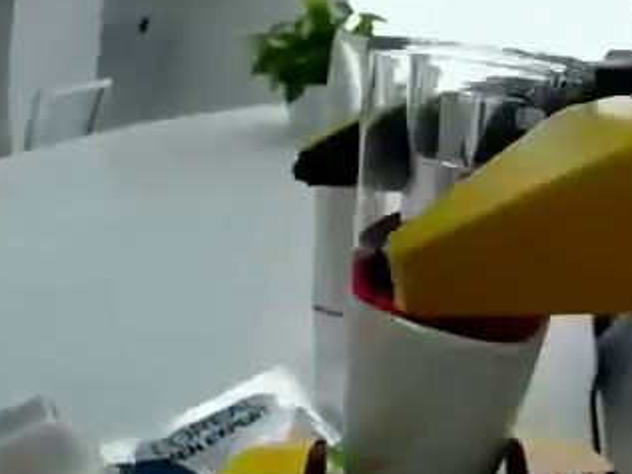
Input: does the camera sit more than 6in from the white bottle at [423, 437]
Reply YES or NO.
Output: NO
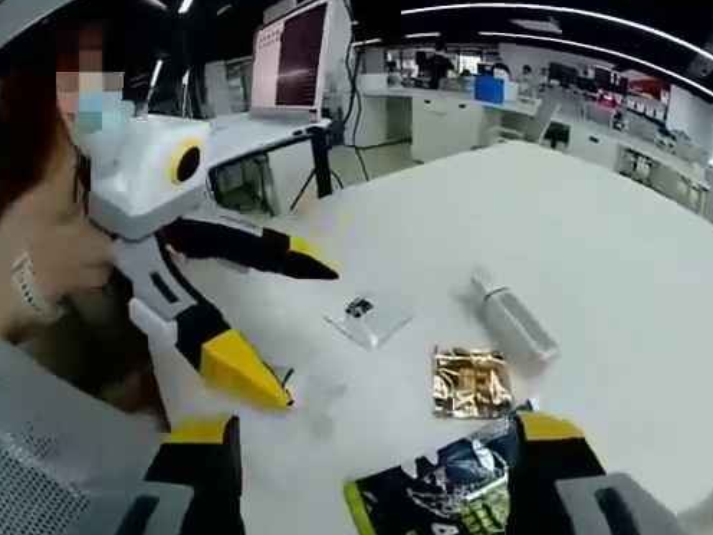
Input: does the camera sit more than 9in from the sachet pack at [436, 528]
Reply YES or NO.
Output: NO
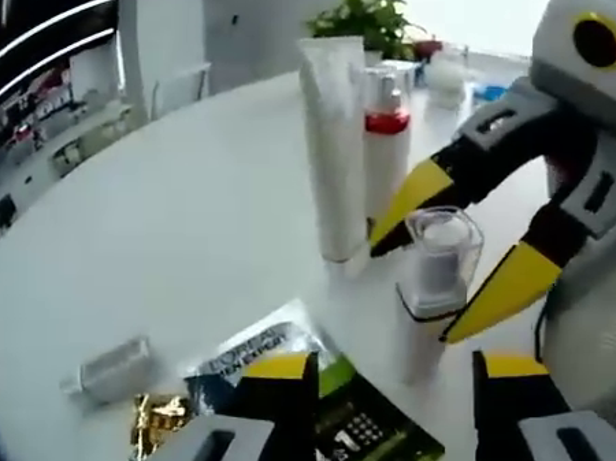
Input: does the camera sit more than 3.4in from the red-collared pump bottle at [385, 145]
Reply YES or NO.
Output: YES
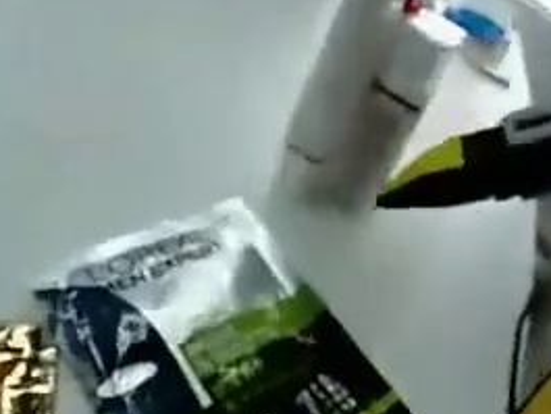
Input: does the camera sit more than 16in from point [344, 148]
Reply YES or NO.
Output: NO
